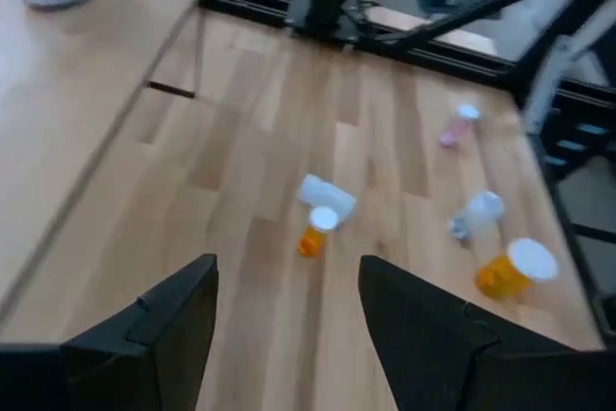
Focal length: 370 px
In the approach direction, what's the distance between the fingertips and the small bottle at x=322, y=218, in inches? 9.0 inches.
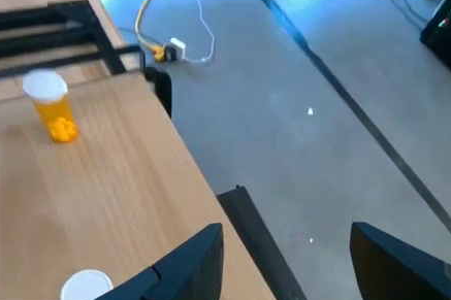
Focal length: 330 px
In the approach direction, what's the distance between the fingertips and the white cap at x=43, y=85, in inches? 5.8 inches.
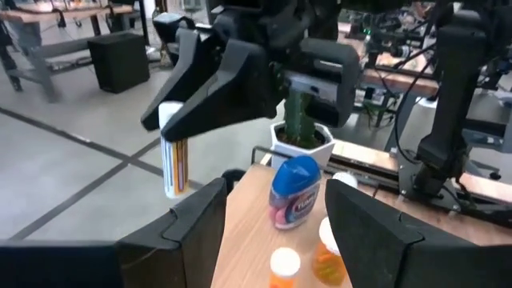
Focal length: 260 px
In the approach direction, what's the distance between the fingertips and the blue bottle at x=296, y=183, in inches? 6.9 inches.
